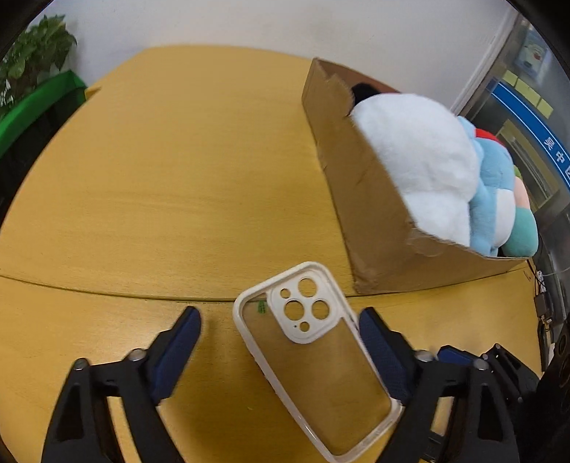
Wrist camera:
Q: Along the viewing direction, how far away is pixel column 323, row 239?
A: about 19.0 cm
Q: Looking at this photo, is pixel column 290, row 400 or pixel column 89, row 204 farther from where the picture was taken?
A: pixel column 89, row 204
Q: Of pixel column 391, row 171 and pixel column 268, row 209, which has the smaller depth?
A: pixel column 391, row 171
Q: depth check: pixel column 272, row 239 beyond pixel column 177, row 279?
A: yes
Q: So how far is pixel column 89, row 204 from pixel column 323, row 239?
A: about 21.5 cm
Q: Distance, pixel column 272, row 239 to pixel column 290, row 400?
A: about 11.9 cm
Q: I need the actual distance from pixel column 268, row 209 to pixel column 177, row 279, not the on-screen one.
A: about 9.5 cm
